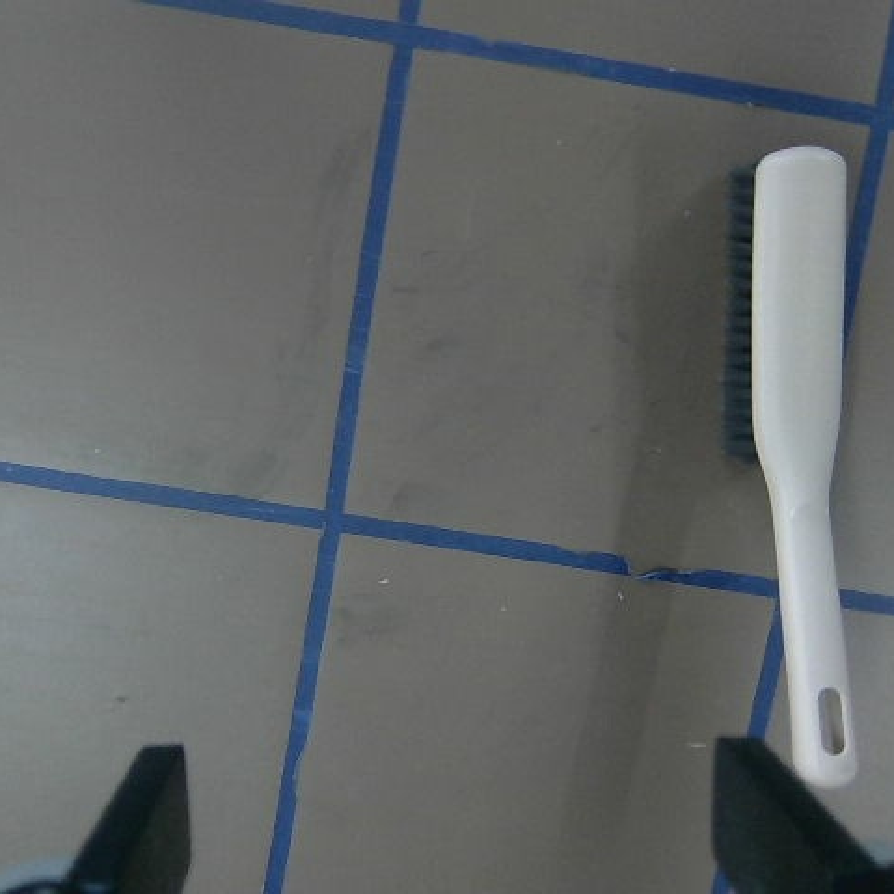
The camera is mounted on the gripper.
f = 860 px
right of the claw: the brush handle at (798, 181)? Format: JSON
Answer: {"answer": true}
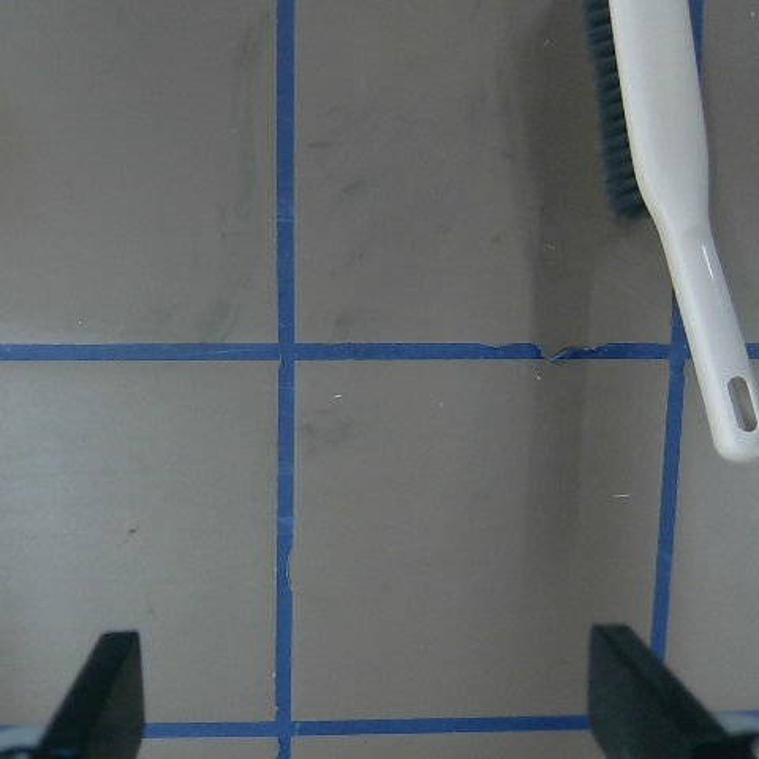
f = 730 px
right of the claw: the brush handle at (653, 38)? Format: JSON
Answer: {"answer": true}
